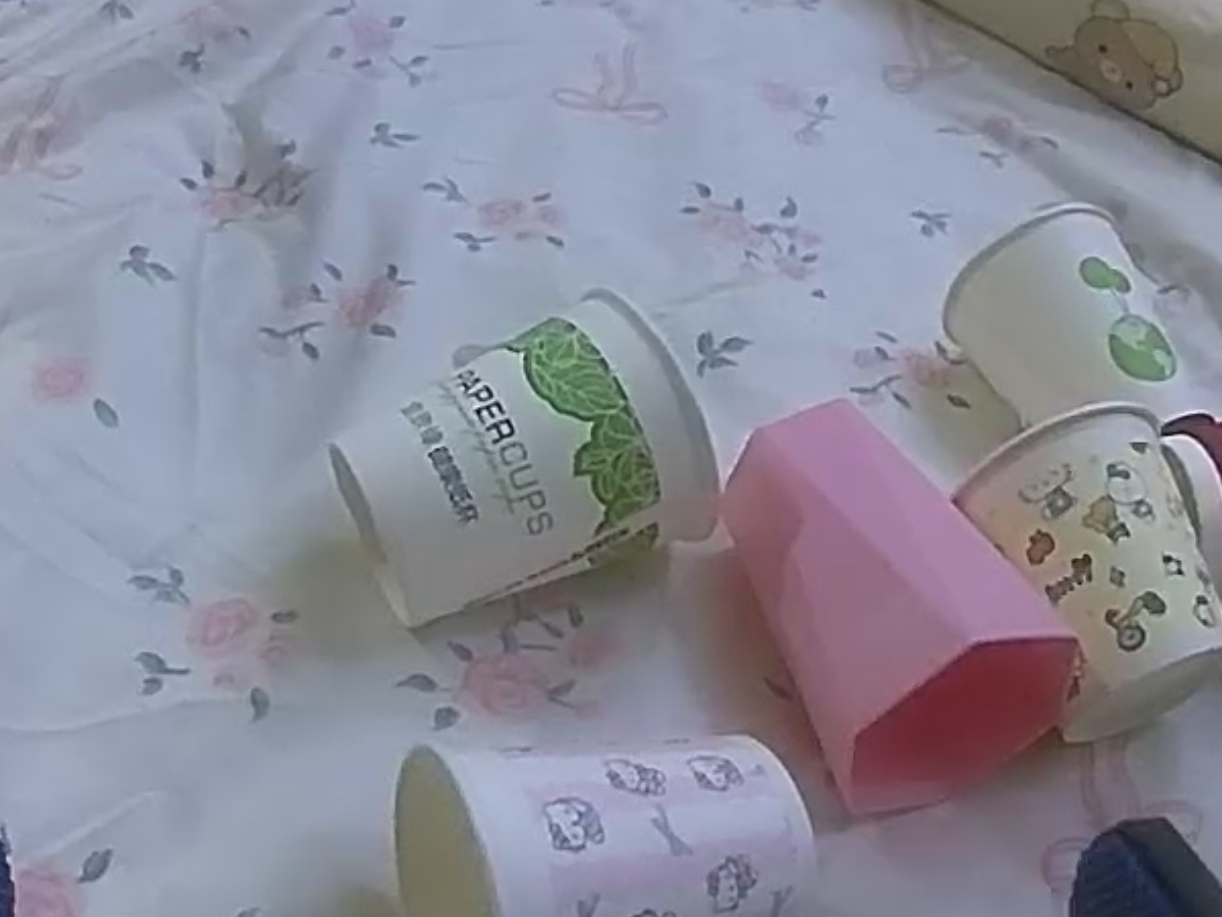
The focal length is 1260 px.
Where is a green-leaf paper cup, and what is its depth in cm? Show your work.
Pixel: (522, 461)
Endpoints: (365, 543), (694, 395)
Apparent size = sqrt((694 - 365)**2 + (543 - 395)**2) = 361 px
Real size ~ 8.7 cm
Distance from the camera = focal length * real size / apparent size = 1260 * 8.7 / 361 = 30.4 cm
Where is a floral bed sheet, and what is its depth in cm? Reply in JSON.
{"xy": [326, 178], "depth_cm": 45.0}
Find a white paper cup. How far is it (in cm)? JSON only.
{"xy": [1058, 316], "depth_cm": 36.6}
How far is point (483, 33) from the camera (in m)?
0.53
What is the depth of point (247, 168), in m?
0.45
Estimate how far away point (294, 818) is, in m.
0.28
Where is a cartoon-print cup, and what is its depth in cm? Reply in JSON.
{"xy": [1108, 565], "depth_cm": 29.0}
